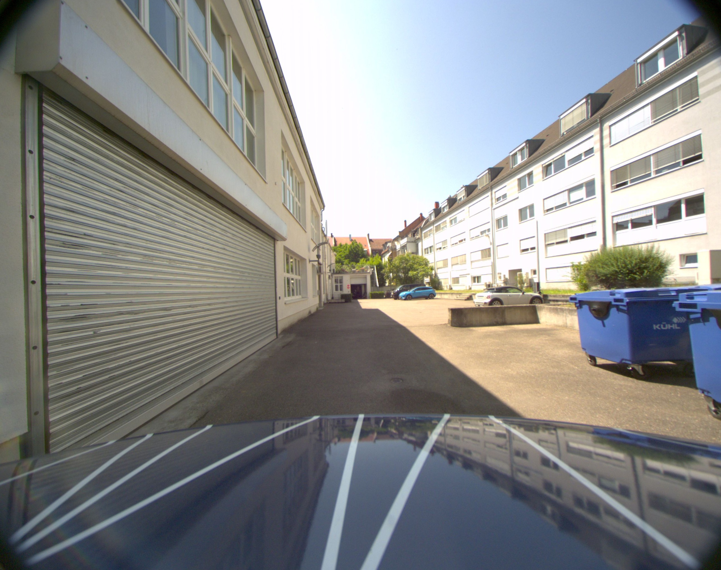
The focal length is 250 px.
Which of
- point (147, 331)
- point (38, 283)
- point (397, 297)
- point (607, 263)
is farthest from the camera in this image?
point (397, 297)

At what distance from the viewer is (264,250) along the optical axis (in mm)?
7425

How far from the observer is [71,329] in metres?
2.27

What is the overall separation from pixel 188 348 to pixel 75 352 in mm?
1571

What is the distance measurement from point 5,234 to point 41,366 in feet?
3.37

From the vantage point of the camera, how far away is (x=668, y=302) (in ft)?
12.1

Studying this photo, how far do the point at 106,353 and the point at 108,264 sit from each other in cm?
90

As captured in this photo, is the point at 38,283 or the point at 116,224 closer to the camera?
the point at 38,283

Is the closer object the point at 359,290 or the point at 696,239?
the point at 696,239

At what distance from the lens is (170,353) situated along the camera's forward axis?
3.46 metres

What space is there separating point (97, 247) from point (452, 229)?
4047 centimetres

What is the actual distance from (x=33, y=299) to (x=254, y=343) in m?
4.56

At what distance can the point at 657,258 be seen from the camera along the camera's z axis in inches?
479

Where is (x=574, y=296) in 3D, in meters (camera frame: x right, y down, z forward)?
(12.39, 0.53, 14.75)

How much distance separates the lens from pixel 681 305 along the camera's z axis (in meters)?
3.59

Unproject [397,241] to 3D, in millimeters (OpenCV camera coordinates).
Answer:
(8986, -11713, 64580)

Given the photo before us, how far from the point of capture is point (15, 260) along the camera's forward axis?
185 centimetres

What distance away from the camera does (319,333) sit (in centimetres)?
905

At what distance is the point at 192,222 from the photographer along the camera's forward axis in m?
3.98

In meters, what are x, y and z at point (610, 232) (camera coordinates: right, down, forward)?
(16.95, -3.78, 17.22)

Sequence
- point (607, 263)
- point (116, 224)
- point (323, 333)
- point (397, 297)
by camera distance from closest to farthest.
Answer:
point (116, 224), point (323, 333), point (607, 263), point (397, 297)

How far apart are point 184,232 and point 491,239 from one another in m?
31.7

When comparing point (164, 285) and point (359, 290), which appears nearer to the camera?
point (164, 285)
